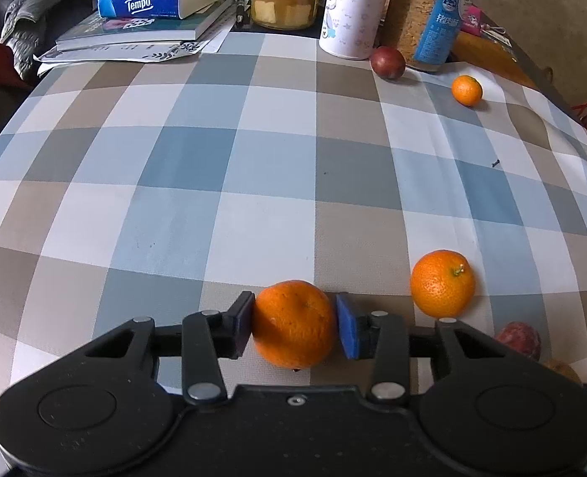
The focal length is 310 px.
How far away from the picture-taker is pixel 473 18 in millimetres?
402

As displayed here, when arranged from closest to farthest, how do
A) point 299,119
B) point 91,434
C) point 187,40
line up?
point 91,434 < point 299,119 < point 187,40

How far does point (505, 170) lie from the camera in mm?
254

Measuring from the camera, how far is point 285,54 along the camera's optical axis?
30.4 cm

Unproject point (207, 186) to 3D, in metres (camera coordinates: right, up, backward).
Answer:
(-0.059, 0.035, -0.207)

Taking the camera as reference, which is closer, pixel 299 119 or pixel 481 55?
pixel 299 119

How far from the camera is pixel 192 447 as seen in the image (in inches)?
1.76

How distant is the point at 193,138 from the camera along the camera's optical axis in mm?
228

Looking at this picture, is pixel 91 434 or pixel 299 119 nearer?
pixel 91 434

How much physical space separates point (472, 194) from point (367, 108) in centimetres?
12.3

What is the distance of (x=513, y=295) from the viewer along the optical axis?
189 millimetres

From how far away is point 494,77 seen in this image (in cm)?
32.6

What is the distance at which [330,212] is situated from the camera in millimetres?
207

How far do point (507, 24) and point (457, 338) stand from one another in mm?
1785

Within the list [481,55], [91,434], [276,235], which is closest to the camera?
[91,434]

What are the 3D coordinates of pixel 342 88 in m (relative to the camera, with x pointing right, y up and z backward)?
(0.048, 0.148, -0.281)

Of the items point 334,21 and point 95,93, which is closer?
point 95,93

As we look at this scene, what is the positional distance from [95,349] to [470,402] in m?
0.097

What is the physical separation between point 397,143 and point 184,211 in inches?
7.10

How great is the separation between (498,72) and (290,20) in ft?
1.022

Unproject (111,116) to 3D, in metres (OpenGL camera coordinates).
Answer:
(-0.168, 0.110, -0.235)

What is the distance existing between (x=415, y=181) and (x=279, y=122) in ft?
0.395

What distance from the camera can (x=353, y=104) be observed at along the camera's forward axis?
268 mm
